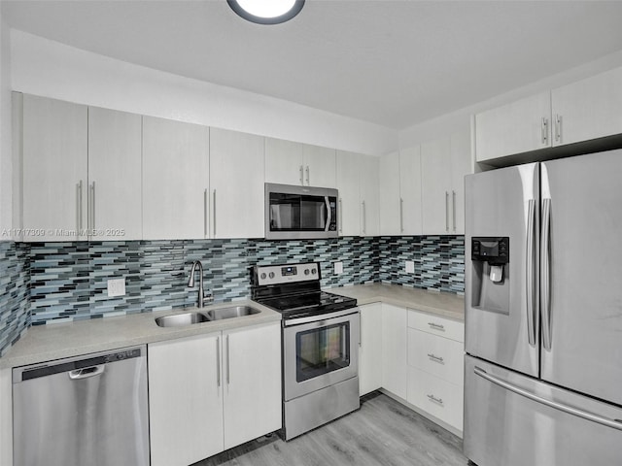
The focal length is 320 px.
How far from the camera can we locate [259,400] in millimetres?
2146

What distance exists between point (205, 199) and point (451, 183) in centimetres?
188

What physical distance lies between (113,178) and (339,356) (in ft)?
6.51

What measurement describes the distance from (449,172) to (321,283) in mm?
1504

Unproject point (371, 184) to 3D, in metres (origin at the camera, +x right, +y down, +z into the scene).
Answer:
(0.59, -0.46, 3.14)

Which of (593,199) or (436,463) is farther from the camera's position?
(436,463)

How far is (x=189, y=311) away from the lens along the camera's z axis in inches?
90.5

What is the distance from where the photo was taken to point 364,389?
268 centimetres

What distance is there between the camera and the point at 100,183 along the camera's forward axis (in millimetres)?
1889

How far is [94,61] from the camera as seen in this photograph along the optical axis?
207 cm

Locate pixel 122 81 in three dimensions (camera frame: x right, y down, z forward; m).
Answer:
(-1.25, -1.01, 2.17)

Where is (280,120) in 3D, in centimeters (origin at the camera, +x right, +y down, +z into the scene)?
(-27, -98, 284)

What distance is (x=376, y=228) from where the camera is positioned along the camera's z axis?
316 centimetres

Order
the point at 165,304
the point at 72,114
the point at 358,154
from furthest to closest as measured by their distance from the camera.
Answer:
the point at 358,154 > the point at 165,304 > the point at 72,114

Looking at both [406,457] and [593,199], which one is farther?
[406,457]

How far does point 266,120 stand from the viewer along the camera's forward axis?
276 centimetres

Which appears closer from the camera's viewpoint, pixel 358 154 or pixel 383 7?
pixel 383 7

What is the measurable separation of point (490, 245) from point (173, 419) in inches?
81.2

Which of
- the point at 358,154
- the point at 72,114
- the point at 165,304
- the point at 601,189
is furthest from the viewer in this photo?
the point at 358,154

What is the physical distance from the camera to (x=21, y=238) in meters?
1.68

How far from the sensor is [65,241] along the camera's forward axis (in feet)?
5.91

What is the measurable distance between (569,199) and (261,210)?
1836 millimetres

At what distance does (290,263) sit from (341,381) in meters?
1.05
